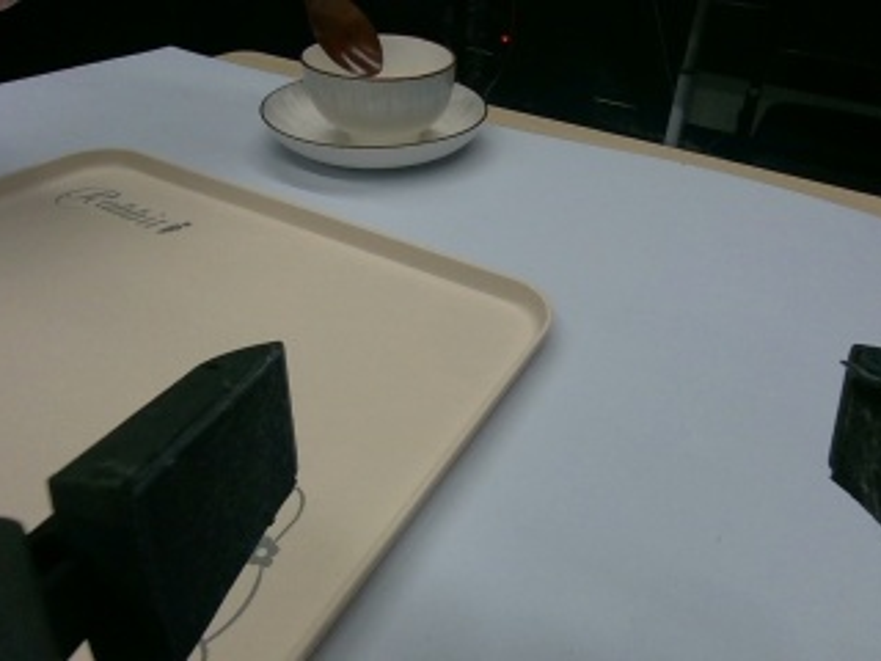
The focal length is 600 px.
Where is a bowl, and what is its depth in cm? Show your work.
Pixel: (384, 106)
Edge pixels: (311, 100), (453, 77)
Size in pixels = sqrt((453 - 311)**2 + (100 - 77)**2) = 144 px
Real size ~ 10.5 cm
Distance from the camera = focal length * real size / size in pixels = 600 * 10.5 / 144 = 43.8 cm
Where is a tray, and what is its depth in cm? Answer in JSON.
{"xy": [119, 268], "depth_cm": 33.9}
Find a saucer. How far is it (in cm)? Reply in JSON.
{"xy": [458, 128], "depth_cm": 47.9}
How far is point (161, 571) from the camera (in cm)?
6.0
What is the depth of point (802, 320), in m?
0.344
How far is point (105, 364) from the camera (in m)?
0.279
